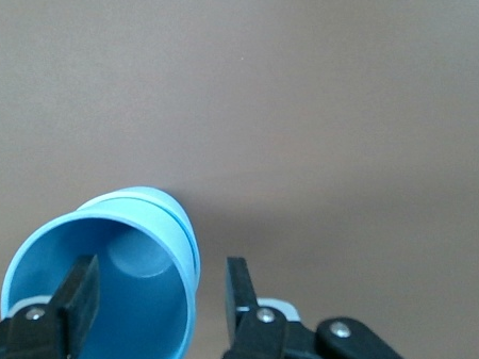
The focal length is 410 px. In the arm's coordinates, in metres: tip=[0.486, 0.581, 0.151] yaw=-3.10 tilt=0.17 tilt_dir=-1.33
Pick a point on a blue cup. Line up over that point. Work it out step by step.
Blue cup: at (132, 348)
Going straight down, the gripper lands at: (181, 221)
Gap right in the picture ≈ -0.015 m
Gap up in the picture ≈ -0.035 m
Picture right, in the arm's axes = (cos(yaw), sin(yaw)) = (cos(-3.10), sin(-3.10)) = (-0.999, -0.042)
Picture up, in the arm's axes = (-sin(yaw), cos(yaw)) = (0.042, -0.999)
Move = gap right × picture right + gap up × picture up = -0.015 × (-0.999, -0.042) + (-0.035) × (0.042, -0.999) = (0.014, 0.036) m
Target = tip + move = (0.486, 0.581) + (0.014, 0.036) = (0.500, 0.617) m
Length of the move = √(0.014² + 0.036²) = 0.039 m
Lined up before moving (within 0.02 m)? 0.039 ≥ 0.02, so no
